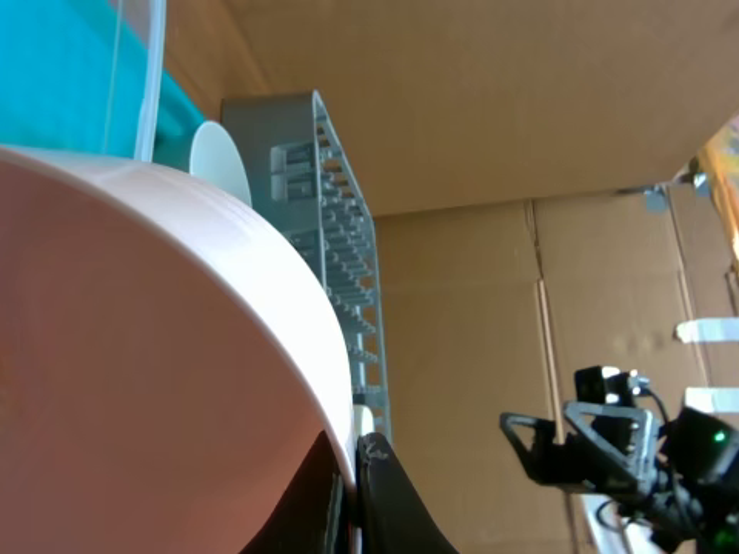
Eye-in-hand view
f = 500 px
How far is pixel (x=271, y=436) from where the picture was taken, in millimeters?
approx. 128 millimeters

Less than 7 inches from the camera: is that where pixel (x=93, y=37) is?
no

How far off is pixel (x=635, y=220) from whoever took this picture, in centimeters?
approx. 118.7 centimeters

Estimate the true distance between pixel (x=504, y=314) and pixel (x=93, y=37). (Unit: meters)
approx. 1.005 meters

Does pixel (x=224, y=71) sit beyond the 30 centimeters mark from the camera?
yes

